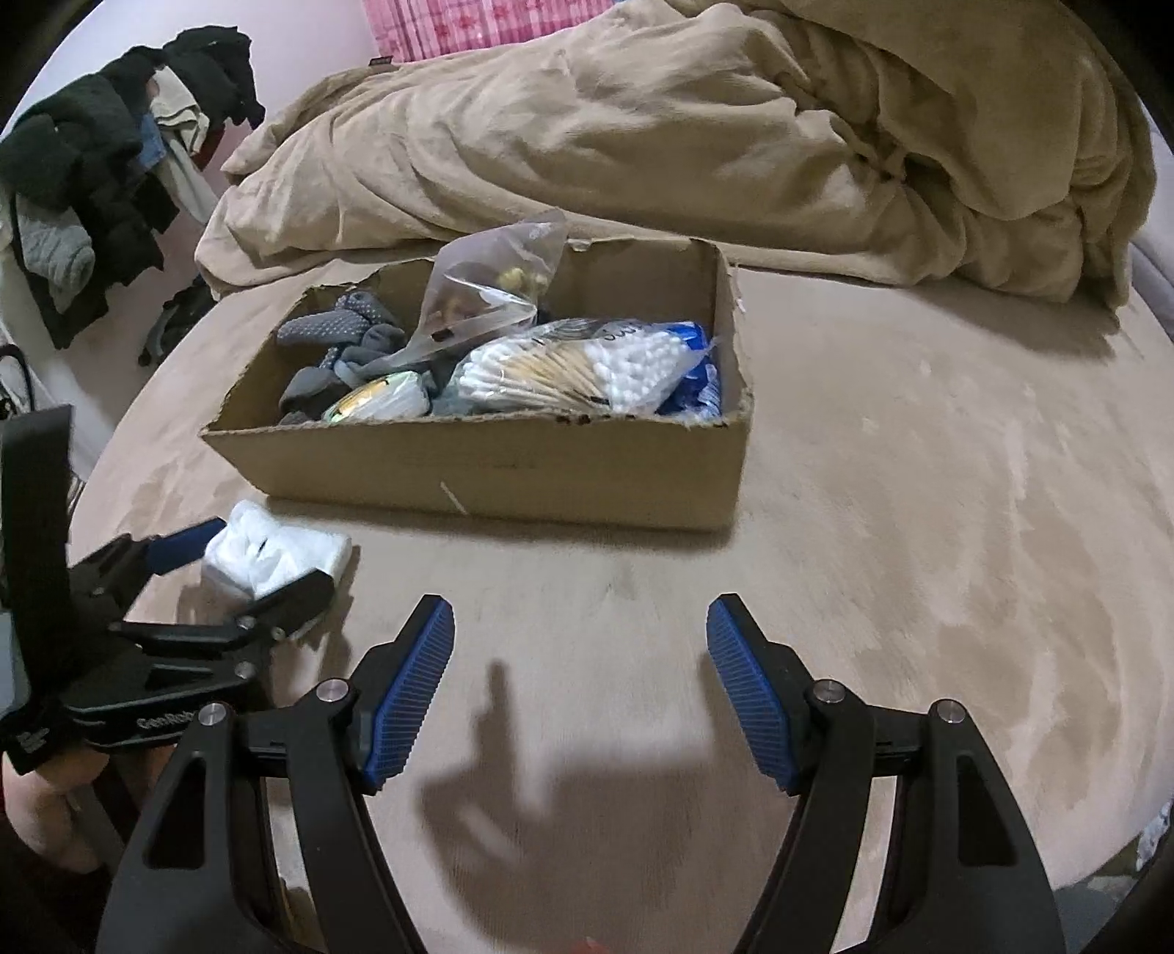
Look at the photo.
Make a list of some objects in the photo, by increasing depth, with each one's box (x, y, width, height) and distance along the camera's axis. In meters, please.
cardboard box: [202, 238, 551, 292], 0.144 m
clear plastic bag: [448, 319, 264, 96], 0.155 m
clear plastic bag: [380, 209, 188, 164], 0.174 m
blue plastic packet: [657, 322, 64, 98], 0.183 m
clear plastic bag: [321, 371, 109, 52], 0.187 m
gray sock: [279, 367, 73, 53], 0.207 m
gray sock: [276, 309, 95, 37], 0.218 m
gray sock: [335, 346, 51, 21], 0.221 m
gray sock: [360, 323, 46, 31], 0.228 m
gray sock: [335, 289, 64, 40], 0.228 m

